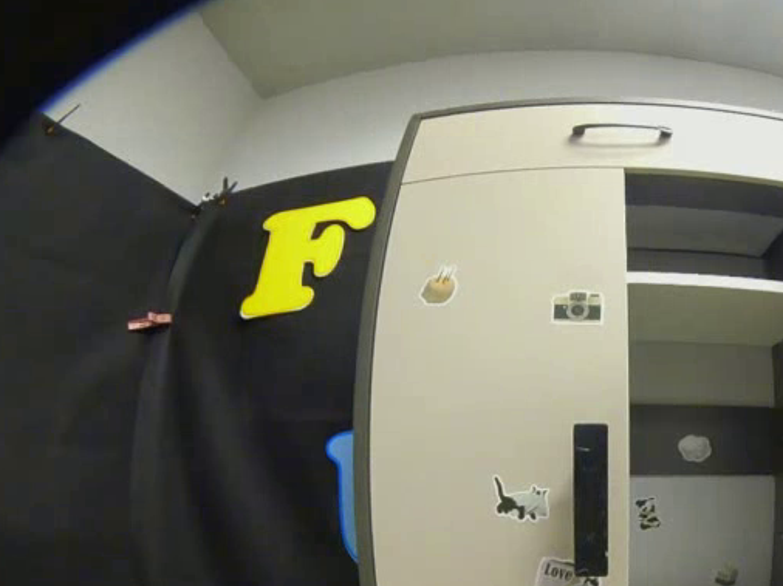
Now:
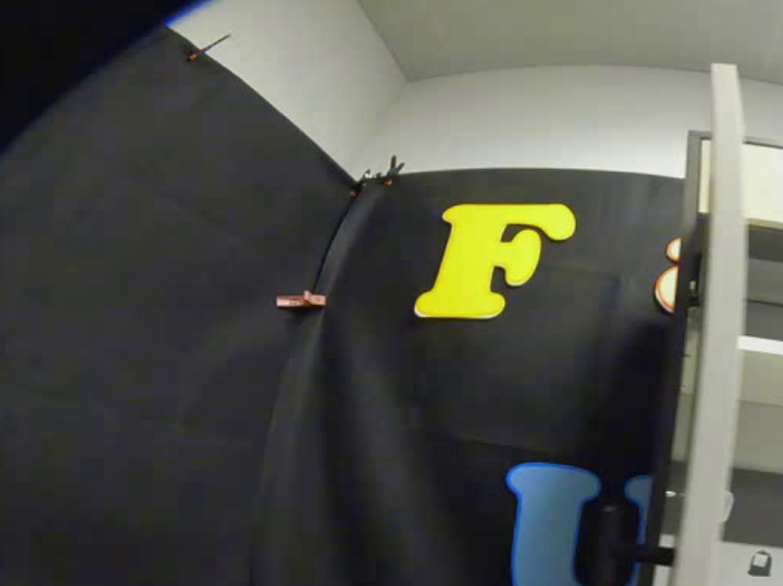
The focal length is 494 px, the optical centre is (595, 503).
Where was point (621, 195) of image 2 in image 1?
hidden
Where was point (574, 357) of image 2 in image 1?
hidden
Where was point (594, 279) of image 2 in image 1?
hidden
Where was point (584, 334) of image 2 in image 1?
hidden
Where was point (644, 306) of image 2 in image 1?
hidden
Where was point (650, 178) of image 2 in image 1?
hidden
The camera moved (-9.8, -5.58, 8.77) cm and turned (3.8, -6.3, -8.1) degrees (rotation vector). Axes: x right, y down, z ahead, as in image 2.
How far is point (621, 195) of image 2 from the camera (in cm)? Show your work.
Same point in image 1: hidden, so can't triangulate
Depth: about 73.6 cm
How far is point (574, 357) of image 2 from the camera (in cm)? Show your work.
Same point in image 1: hidden, so can't triangulate
Depth: about 74.5 cm
